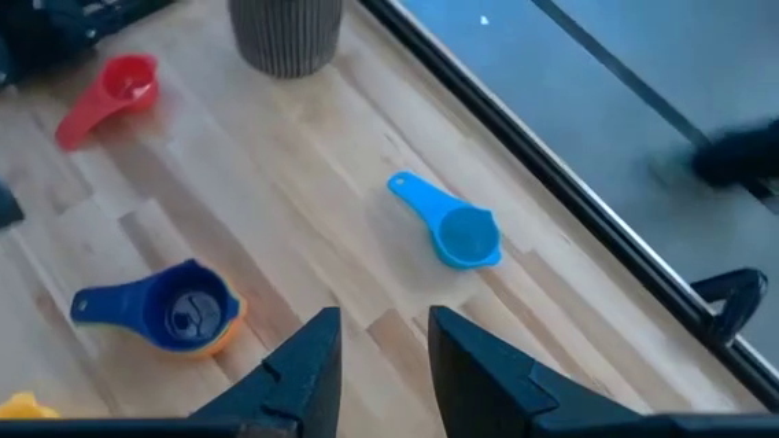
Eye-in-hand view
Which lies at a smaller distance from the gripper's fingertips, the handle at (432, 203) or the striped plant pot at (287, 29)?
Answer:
handle
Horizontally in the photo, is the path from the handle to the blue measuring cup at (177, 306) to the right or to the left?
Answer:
left
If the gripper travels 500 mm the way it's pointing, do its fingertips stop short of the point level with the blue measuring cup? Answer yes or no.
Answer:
no
